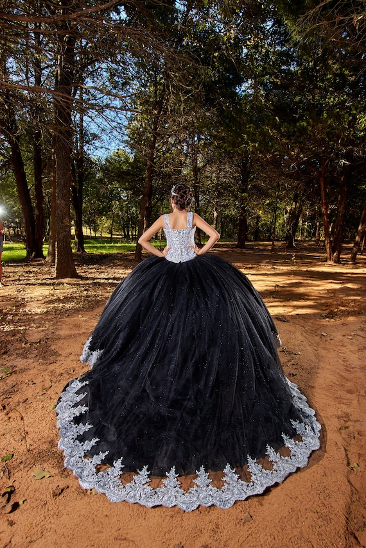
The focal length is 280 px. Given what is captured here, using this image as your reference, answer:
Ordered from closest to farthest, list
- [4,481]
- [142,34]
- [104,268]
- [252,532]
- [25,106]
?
[252,532]
[4,481]
[142,34]
[25,106]
[104,268]

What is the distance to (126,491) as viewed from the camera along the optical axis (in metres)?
2.27

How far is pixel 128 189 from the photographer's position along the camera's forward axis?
17.2 m

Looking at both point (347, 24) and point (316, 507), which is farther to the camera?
point (347, 24)

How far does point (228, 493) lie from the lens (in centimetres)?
227

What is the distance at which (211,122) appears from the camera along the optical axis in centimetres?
1079

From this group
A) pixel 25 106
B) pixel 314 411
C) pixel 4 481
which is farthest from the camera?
pixel 25 106

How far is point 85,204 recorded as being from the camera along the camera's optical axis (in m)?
32.4

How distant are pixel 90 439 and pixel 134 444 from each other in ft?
1.58

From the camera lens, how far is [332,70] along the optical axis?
32.9ft

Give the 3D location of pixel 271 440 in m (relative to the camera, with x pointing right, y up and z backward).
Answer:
(0.84, -1.57, -2.66)

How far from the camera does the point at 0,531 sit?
2020 millimetres

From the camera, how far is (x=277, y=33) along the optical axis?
37.0ft

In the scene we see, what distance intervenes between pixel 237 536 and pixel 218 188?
58.2 ft

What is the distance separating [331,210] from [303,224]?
11.2 metres

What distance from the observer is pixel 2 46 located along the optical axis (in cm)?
590

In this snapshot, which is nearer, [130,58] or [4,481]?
[4,481]

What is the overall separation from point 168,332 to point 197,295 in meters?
0.49

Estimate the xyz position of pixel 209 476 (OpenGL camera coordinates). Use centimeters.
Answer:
(23, -173, -241)

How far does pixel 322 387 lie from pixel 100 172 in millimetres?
16486

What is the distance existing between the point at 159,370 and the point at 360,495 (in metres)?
1.95

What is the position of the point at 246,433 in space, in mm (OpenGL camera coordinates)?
(583, -1473, -2594)
